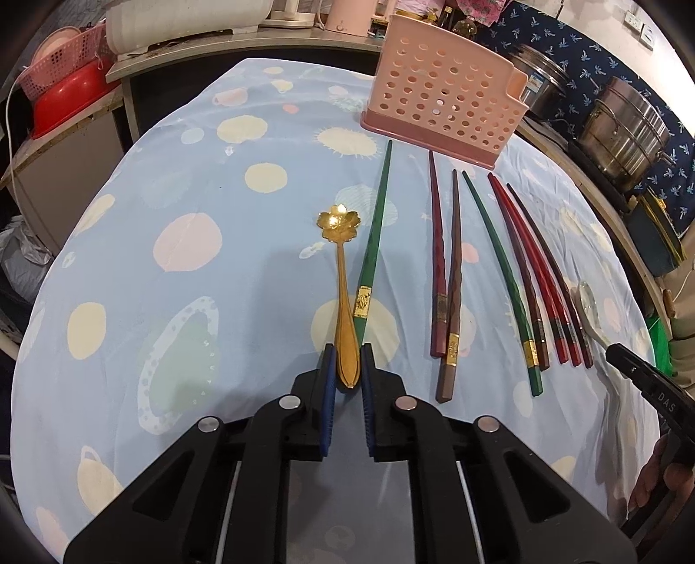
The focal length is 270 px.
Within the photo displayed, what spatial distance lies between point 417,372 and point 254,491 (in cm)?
10.8

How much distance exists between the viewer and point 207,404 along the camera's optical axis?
10.0 cm

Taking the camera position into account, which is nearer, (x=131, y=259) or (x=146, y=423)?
(x=146, y=423)

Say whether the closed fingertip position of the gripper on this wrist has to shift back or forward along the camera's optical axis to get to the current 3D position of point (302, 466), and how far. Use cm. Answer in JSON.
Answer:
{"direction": "back", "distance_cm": 3.5}

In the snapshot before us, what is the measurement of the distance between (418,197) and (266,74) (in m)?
0.33

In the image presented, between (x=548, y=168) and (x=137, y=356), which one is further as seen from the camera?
(x=548, y=168)

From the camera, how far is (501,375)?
0.14 meters

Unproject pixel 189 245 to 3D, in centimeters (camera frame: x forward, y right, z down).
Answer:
(14.4, -9.8, -2.3)

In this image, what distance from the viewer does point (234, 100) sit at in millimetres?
252

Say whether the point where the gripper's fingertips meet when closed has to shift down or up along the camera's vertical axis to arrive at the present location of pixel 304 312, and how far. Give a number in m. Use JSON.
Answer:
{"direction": "up", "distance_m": 0.019}

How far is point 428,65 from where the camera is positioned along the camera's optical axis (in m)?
0.20

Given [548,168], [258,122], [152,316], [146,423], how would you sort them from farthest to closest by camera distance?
[548,168] > [258,122] > [152,316] > [146,423]

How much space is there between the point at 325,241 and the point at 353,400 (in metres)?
0.10

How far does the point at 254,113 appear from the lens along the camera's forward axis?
0.799ft

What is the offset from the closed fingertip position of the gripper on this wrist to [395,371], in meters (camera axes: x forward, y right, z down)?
(0.002, 0.025, 0.012)

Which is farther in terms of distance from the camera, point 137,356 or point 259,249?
point 259,249

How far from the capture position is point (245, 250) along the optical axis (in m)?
0.15

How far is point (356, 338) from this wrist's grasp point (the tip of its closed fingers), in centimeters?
0.9

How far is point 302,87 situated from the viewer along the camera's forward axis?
12.06 inches

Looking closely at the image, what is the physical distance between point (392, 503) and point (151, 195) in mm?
250

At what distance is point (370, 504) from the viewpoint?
9.1cm

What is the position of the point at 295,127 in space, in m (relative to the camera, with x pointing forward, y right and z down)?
(0.242, -0.055, -0.160)

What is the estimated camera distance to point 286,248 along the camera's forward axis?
160 mm

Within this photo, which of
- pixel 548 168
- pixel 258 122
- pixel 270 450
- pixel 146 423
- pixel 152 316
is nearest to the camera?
pixel 270 450

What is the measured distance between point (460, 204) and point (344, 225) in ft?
0.41

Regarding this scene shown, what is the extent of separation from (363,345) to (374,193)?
0.436 feet

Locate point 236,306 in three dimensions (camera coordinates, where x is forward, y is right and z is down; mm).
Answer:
(131, -58, 13)
